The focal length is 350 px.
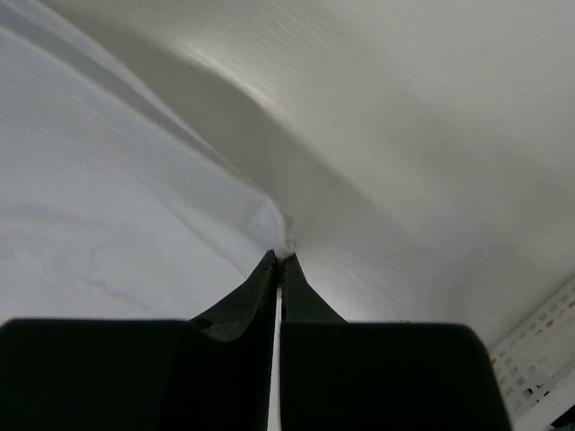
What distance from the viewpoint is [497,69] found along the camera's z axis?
0.811ft

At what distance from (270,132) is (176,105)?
0.243 ft

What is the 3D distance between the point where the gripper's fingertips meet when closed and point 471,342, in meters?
0.118

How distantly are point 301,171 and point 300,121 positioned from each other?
0.124 ft

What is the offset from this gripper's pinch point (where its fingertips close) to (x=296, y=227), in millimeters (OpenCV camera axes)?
(7, -7, 136)

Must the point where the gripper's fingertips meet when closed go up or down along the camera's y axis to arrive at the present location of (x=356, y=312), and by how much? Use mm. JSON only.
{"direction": "down", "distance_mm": 66}

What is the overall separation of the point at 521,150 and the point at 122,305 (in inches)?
13.84

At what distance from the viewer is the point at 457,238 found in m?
0.280

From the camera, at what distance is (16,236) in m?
0.300

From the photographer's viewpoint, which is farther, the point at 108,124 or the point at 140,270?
the point at 140,270

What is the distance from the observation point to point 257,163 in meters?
0.274

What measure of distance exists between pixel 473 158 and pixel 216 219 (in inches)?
7.98

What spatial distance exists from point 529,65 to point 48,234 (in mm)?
399

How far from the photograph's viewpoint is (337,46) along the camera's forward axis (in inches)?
9.82

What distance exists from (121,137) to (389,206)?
212 millimetres

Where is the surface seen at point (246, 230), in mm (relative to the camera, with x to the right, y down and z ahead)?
(-39, 14, 283)

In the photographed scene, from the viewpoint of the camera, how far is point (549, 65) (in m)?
0.245

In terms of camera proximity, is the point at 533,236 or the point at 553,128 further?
the point at 533,236

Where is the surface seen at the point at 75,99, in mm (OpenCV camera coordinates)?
(-166, -86, 263)

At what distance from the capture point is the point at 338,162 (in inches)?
10.64

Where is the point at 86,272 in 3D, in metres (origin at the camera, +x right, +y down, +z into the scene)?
(-0.183, 0.052, 0.305)

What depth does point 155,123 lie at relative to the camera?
0.856 feet

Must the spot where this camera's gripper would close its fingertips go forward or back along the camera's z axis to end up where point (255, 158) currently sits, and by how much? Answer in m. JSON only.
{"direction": "forward", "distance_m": 0.123}

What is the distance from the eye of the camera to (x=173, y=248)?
29.6 centimetres
